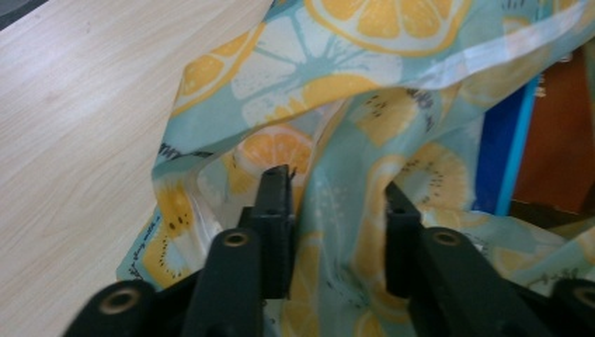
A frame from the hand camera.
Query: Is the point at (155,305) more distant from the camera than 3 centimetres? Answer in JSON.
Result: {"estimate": true}
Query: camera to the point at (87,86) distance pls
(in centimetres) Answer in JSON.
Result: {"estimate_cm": 22.8}
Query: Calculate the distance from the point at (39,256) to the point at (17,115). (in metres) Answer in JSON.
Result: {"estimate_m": 0.108}
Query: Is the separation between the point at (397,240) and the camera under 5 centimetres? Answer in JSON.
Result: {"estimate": false}
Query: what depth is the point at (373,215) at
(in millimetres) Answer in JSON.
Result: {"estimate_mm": 79}
